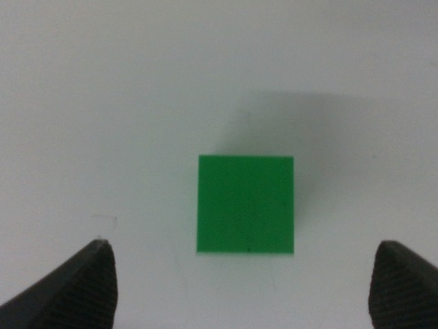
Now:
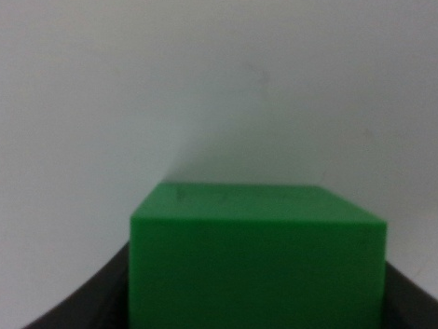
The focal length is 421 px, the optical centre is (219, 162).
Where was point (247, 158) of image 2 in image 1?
[244, 150]
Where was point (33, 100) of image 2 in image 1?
[144, 124]
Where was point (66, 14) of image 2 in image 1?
[160, 86]
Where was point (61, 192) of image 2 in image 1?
[156, 167]
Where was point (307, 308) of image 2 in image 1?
[266, 191]
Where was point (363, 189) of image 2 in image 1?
[302, 164]
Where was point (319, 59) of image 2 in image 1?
[276, 102]
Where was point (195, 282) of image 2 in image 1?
[221, 181]
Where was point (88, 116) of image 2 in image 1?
[169, 131]
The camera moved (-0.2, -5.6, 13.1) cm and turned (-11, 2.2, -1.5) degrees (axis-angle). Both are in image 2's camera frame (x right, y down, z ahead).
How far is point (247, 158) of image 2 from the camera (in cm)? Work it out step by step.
Same point in image 1: (244, 150)
Lens distortion: small
Corrected for the turn = (244, 150) rotated by (11, -2.2, 1.5) degrees = (230, 68)
Parallax in y = 68 - 158 = -90 px
Pixels from centre = 68 - 162 = -94 px
Depth = (focal length × move down - pixels from centre × move ahead) / parallax = (421 × (-5.6) - (-94) × 13.1) / (-90) = (-2357.6 - (-1231.4)) / (-90) = -1126.2 / (-90) = 12.5 cm
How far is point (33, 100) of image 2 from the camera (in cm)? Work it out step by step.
Same point in image 1: (144, 124)
Lens distortion: small
Corrected for the turn = (144, 124) rotated by (11, -2.2, 1.5) degrees = (126, 37)
Parallax in x = 126 - 33 = 93 px
Pixels from centre = 126 - 219 = -93 px
Depth = (focal length × move right - pixels from centre × move ahead) / parallax = (421 × (-0.2) - (-93) × 13.1) / 93 = (-84.2 - (-1218.3)) / 93 = 1134.1 / 93 = 12.2 cm
